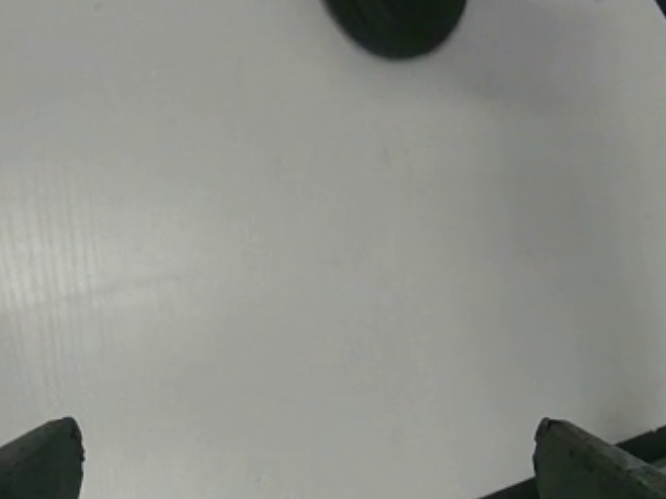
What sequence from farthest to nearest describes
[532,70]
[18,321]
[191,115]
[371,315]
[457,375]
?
[532,70] → [457,375] → [371,315] → [191,115] → [18,321]

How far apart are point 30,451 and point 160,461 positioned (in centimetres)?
27.0

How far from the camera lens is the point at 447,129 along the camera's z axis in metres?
0.499

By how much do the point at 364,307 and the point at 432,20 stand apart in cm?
17.4

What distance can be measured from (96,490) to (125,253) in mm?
116

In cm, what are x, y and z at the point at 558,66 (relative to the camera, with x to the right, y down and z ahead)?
(16.0, -12.8, 56.6)

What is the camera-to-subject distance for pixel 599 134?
596 mm

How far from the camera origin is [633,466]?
11.2 cm

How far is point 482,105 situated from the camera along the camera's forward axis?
0.519 m

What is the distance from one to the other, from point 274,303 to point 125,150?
0.113 meters

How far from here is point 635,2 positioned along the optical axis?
24.51 inches

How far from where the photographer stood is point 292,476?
42.4cm

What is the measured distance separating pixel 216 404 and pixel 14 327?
0.112 meters

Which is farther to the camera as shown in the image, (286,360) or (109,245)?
(286,360)

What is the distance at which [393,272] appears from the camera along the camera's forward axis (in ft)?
1.543

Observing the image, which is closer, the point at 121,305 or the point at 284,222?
the point at 121,305

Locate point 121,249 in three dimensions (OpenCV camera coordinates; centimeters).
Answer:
(-10.2, 0.1, 36.7)

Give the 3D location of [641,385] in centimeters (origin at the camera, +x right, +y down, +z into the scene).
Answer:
(26.0, 11.5, 63.7)

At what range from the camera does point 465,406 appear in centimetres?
50.9

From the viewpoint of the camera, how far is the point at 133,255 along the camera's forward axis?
1.214 ft

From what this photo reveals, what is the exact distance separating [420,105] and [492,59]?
7.4cm

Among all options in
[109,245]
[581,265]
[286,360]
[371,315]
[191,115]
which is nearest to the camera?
[109,245]

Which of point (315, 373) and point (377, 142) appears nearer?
point (315, 373)
